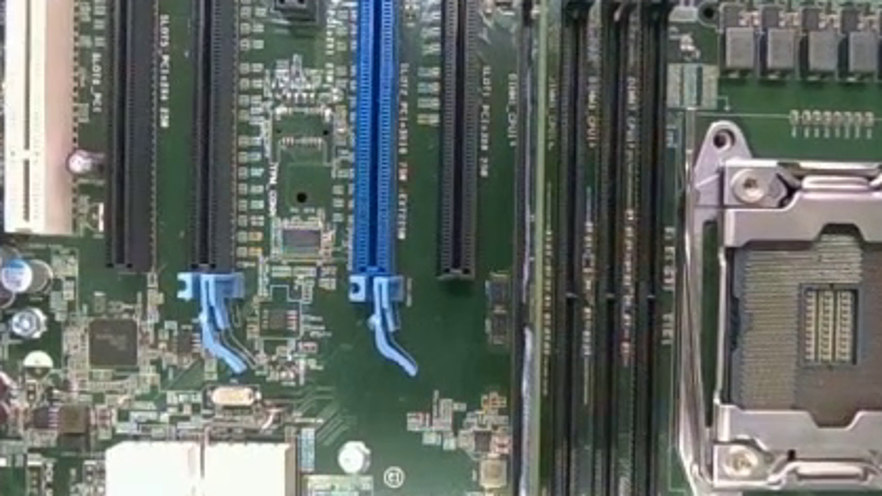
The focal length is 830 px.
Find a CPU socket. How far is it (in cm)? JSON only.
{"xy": [834, 345], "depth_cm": 21.3}
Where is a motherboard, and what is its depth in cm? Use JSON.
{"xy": [655, 176], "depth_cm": 21.2}
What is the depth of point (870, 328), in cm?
21.3
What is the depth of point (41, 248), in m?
0.21
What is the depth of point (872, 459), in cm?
21.2
